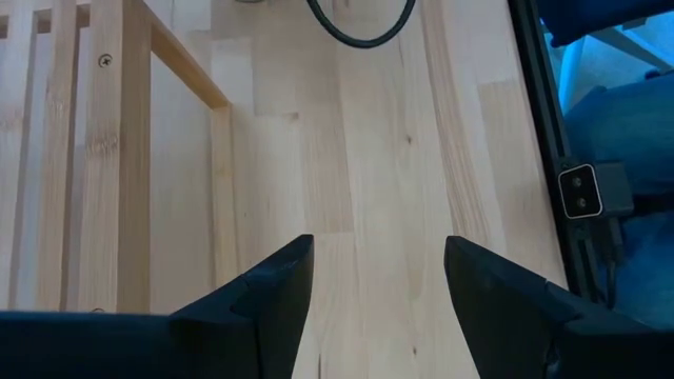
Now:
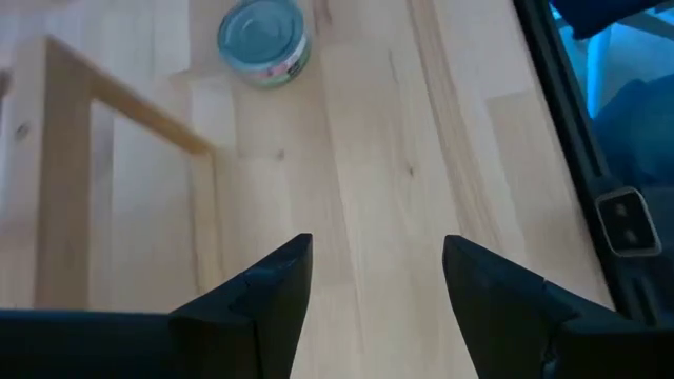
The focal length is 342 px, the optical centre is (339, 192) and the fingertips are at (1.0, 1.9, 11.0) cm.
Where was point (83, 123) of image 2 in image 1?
[147, 63]
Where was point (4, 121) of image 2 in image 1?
[85, 51]
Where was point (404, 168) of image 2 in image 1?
[404, 138]
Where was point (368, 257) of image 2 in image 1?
[368, 212]
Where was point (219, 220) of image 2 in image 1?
[234, 171]
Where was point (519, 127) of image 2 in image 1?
[503, 111]
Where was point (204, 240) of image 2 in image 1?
[220, 188]
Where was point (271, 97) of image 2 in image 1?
[287, 64]
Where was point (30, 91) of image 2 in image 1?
[109, 27]
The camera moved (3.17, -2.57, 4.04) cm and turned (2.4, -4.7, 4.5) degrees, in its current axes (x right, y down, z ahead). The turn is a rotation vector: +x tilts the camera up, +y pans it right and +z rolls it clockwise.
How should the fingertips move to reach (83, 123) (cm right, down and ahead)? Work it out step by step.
Same point in image 1: (147, 63)
Lens distortion: small
Corrected for the turn = (147, 63) rotated by (-2.4, 4.7, -4.5) degrees = (176, 98)
Shift in x = 176 - 83 = 93 px
Pixels from centre = 176 - 339 = -163 px
Depth = (focal length · move right - pixels from centre · move ahead) / shift = (342 · 3.17 - (-163) · 4.04) / 93 = (1084.14 - (-658.52)) / 93 = 1742.66 / 93 = 18.7 cm
Right of the camera ≈ -14.2 cm
Down from the camera ≈ -3.8 cm
Offset = (right, down, depth) - fingertips = (-14.2, -3.8, 18.7) - (1.0, 1.9, 11.0) = (-15.2, -5.7, 7.7) cm
Is that point where the fingertips would close? no
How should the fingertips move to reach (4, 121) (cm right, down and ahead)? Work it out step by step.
Same point in image 1: (85, 51)
Lens distortion: small
Corrected for the turn = (85, 51) rotated by (-2.4, 4.7, -4.5) degrees = (121, 92)
Shift in x = 121 - 4 = 117 px
Pixels from centre = 121 - 339 = -218 px
Depth = (focal length · move right - pixels from centre · move ahead) / shift = (342 · 3.17 - (-218) · 4.04) / 117 = (1084.14 - (-880.72)) / 117 = 1964.86 / 117 = 16.8 cm
Right of the camera ≈ -16.7 cm
Down from the camera ≈ -3.5 cm
Offset = (right, down, depth) - fingertips = (-16.7, -3.5, 16.8) - (1.0, 1.9, 11.0) = (-17.7, -5.4, 5.8) cm
Is that point where the fingertips would close? no
